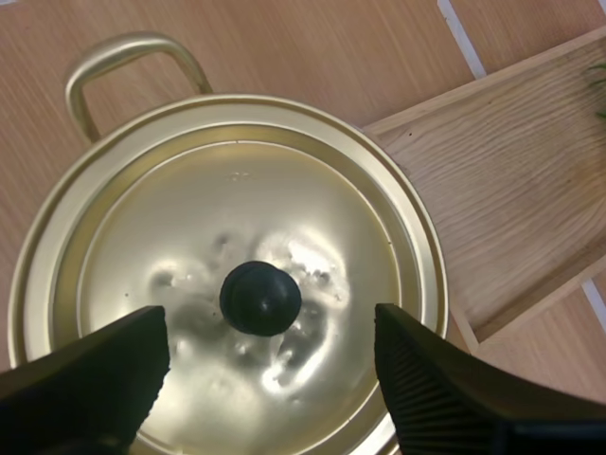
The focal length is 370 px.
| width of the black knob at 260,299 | 0.029m |
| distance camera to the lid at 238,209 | 0.155m |
